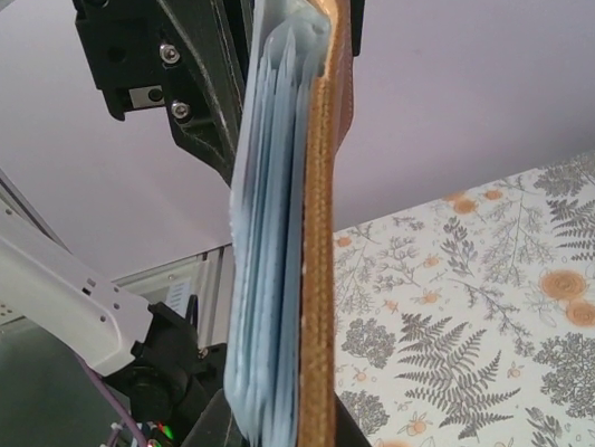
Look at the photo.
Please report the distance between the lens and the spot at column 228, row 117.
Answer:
12 centimetres
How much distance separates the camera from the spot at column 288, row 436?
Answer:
7 centimetres
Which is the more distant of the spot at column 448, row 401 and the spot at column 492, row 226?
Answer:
the spot at column 492, row 226
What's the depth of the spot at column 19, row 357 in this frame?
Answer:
73 centimetres
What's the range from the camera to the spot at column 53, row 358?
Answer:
70 centimetres
